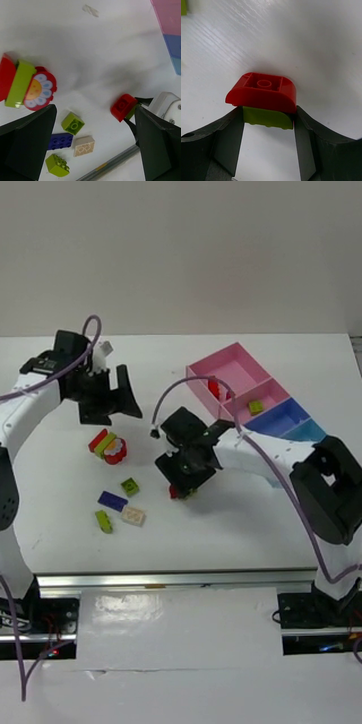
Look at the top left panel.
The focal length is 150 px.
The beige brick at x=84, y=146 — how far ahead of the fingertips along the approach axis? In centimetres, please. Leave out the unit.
3.1
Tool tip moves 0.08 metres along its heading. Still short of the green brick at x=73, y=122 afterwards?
no
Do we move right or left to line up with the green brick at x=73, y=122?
left
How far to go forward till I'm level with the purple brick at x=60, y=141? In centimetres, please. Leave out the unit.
2.8
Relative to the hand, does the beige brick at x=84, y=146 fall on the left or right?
left
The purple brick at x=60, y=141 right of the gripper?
no
